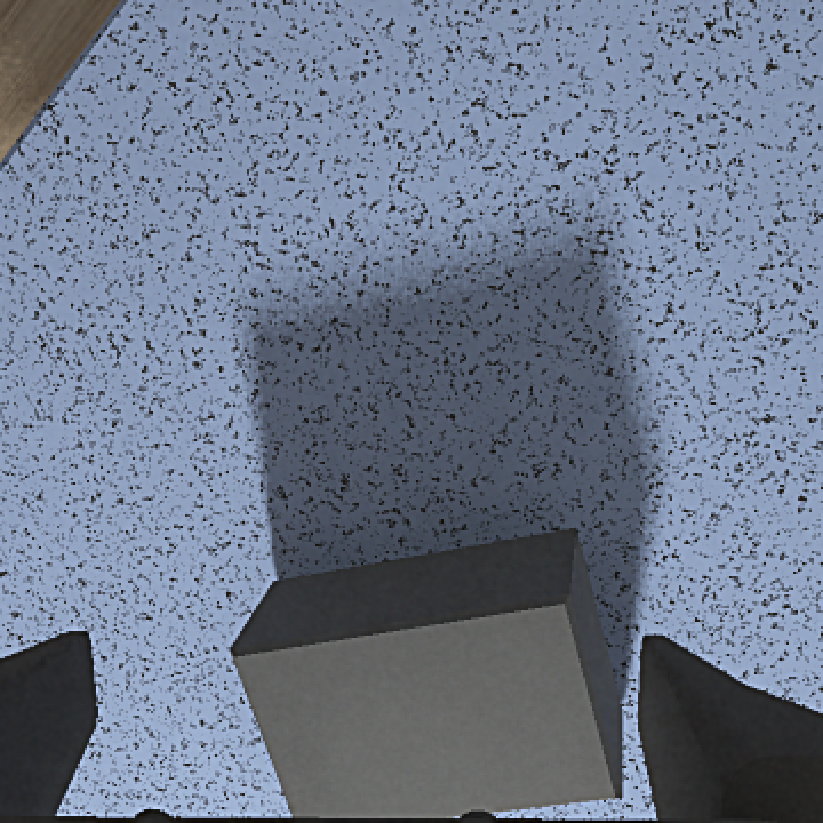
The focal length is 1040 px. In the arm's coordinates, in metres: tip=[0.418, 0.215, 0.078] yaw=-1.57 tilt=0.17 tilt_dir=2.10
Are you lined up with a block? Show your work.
Block: at (437, 684)
Where the gripper would land: (449, 475)
Error right in the image: about 0.003 m
Error up in the image: about -0.035 m
Image right, in the arm's axes = (cos(yaw), sin(yaw)) = (cos(-1.57), sin(-1.57)) = (0.001, -1.000)
Image up, in the arm's axes = (-sin(yaw), cos(yaw)) = (1.000, 0.001)
Move = error right * image right + error up * image up = 0.003 * (0.001, -1.000) + (-0.035) * (1.000, 0.001) = (-0.035, -0.003) m
Goal = tip + move = (0.418, 0.215) + (-0.035, -0.003) = (0.383, 0.212) m
Length of the move = sqrt((-0.035)^2 + (-0.003)^2) = 0.035 m
Lined up (within 0.02 m)? 0.035 >= 0.02, so no
